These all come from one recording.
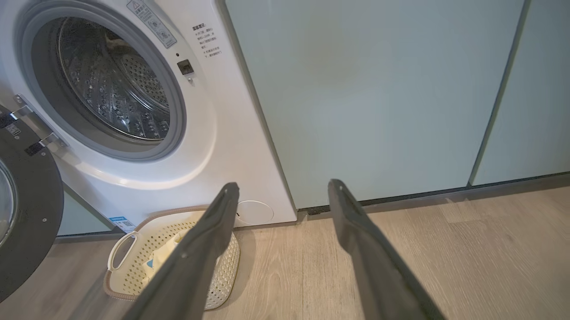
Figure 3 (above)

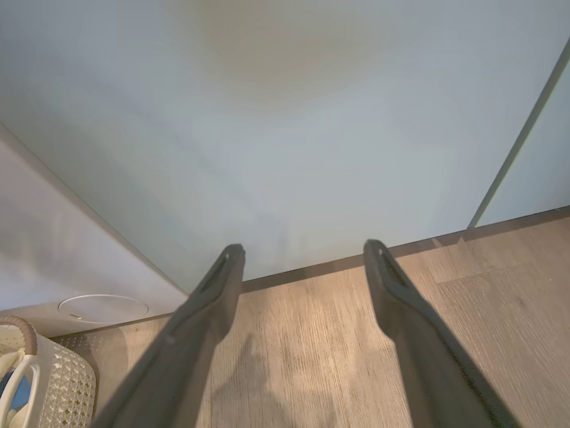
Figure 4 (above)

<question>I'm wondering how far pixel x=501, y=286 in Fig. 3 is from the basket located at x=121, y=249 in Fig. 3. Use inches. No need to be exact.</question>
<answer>34</answer>
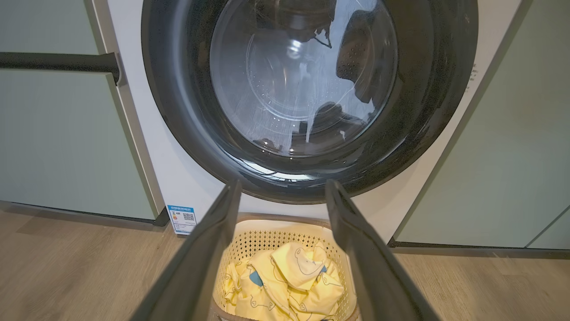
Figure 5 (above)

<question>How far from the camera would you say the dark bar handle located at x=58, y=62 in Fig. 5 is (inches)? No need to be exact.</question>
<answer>14</answer>
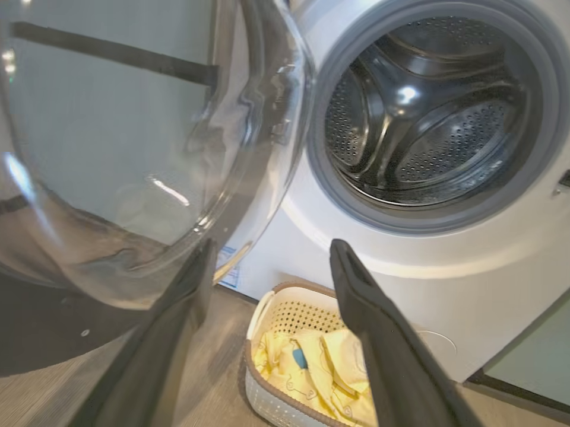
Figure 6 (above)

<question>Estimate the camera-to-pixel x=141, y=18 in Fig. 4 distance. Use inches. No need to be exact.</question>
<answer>6</answer>
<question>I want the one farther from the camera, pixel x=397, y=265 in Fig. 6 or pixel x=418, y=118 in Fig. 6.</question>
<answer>pixel x=397, y=265 in Fig. 6</answer>
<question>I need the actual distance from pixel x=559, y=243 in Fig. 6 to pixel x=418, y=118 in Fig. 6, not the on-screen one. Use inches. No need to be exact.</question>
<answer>10</answer>
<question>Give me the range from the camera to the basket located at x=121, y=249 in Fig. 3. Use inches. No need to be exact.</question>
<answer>21</answer>
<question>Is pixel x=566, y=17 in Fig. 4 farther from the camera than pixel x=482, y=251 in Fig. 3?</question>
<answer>Nope.</answer>
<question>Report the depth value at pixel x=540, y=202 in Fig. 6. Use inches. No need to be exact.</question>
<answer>16</answer>
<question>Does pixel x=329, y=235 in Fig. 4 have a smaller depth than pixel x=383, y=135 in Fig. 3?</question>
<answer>Yep.</answer>
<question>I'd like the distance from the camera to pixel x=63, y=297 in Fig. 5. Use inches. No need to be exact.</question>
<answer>19</answer>
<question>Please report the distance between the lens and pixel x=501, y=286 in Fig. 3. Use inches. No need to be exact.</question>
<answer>16</answer>
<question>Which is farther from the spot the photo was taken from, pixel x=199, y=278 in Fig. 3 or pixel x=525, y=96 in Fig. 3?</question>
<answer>pixel x=525, y=96 in Fig. 3</answer>
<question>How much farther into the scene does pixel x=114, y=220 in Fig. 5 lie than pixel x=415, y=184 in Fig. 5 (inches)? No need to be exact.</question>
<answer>8</answer>
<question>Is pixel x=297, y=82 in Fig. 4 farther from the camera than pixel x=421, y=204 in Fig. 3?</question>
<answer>Nope.</answer>
